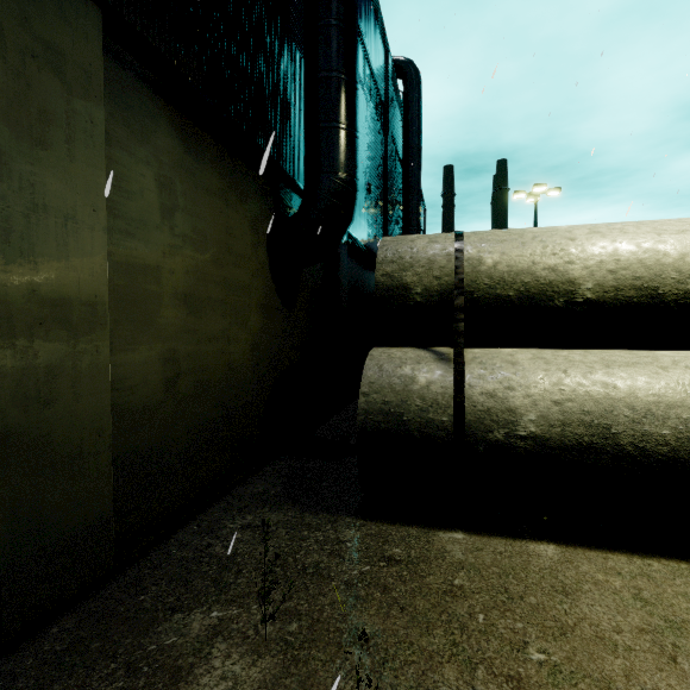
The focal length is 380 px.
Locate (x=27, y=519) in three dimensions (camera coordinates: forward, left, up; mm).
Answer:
(2836, 2319, -1272)

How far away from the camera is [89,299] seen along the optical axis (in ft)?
10.7

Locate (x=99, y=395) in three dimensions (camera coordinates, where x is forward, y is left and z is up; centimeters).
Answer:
(338, 215, -44)

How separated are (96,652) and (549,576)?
12.0 feet

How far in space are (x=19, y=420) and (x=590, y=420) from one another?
498 centimetres

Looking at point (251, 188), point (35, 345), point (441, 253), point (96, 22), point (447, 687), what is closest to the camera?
point (447, 687)

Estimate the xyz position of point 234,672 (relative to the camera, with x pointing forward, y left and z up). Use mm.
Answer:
(2524, 716, -2140)

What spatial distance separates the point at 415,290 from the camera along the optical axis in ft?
17.2

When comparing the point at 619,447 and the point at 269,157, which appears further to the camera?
the point at 269,157

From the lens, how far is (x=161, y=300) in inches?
171

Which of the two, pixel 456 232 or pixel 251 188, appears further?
pixel 251 188

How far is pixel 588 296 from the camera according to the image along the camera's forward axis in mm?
4663

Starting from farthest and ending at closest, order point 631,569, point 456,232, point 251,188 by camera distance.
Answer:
1. point 251,188
2. point 456,232
3. point 631,569

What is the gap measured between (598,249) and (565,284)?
24.6 inches

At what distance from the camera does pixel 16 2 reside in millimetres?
2690

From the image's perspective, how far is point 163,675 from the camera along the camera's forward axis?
98.9 inches

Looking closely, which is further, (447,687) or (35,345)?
(35,345)

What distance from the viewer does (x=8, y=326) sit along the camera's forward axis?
269cm

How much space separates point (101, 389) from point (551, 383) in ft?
14.7

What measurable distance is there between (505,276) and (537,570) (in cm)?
332

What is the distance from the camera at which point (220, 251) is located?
5429 mm

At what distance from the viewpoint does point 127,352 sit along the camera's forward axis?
3923mm

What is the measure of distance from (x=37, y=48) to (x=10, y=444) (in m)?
2.90
